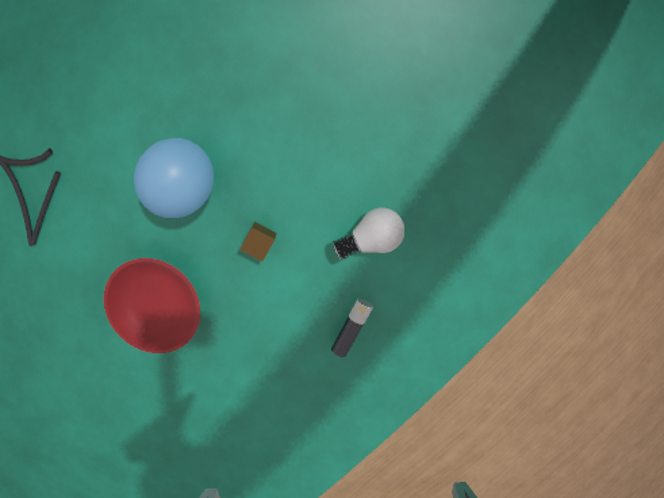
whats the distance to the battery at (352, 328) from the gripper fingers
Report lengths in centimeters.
23.3 cm.
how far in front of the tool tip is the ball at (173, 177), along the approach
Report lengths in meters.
0.180 m.
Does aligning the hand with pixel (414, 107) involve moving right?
Yes.
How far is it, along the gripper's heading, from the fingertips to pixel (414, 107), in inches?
9.5 in.
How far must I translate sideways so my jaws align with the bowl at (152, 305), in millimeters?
148 mm left.
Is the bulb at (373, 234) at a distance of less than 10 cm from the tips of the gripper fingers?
No.
